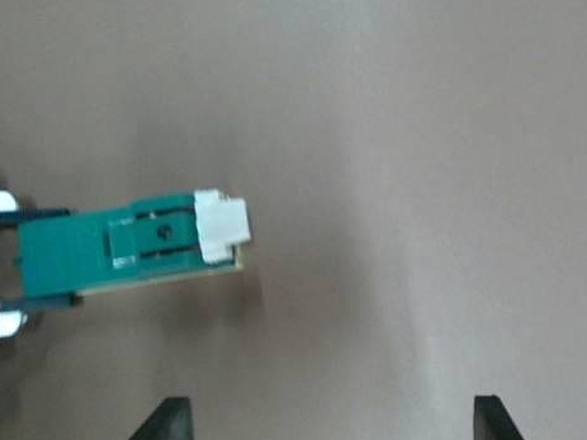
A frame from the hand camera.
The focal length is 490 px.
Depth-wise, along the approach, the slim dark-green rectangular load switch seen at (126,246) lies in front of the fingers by 0.119 metres.
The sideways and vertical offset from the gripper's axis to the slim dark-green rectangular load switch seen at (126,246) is 0.122 metres to the left and 0.041 metres up.
